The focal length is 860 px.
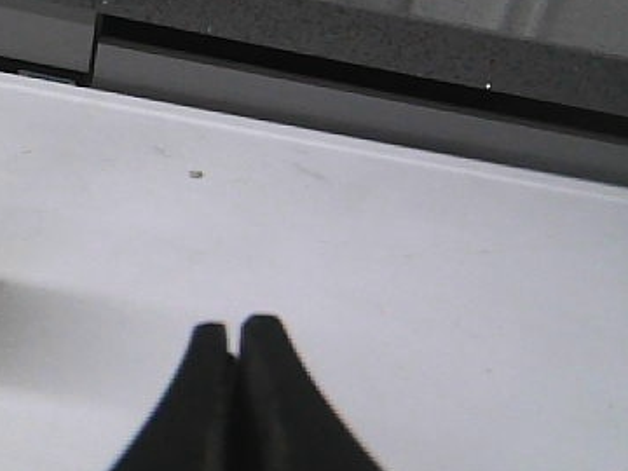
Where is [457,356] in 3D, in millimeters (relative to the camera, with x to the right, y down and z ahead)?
(67, 57, 424)

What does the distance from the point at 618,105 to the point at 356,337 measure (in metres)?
0.284

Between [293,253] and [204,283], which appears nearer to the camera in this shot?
[204,283]

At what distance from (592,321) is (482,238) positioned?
80mm

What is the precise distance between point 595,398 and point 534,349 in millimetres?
35

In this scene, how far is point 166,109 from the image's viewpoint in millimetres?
574

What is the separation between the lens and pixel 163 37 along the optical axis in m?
0.569

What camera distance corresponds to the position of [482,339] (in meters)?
0.439

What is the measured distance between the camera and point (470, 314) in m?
0.456

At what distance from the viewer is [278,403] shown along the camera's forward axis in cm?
9.1

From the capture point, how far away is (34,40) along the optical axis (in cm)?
55.8

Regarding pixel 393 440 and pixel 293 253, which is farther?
pixel 293 253

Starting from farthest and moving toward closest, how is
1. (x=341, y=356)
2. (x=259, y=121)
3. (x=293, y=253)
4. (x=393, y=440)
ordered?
1. (x=259, y=121)
2. (x=293, y=253)
3. (x=341, y=356)
4. (x=393, y=440)

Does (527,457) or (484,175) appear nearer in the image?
(527,457)

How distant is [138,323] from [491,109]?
328mm

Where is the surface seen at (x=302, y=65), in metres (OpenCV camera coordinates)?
(-0.007, -0.117, 0.587)

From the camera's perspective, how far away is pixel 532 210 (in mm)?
571

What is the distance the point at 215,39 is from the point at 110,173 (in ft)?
0.465

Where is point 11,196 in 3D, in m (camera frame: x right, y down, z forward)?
(-0.160, -0.020, 0.445)

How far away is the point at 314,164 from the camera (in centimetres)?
55.6

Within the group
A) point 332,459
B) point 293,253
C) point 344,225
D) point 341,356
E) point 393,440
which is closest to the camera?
point 332,459

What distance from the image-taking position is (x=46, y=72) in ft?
1.887

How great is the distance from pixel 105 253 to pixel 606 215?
33.8cm
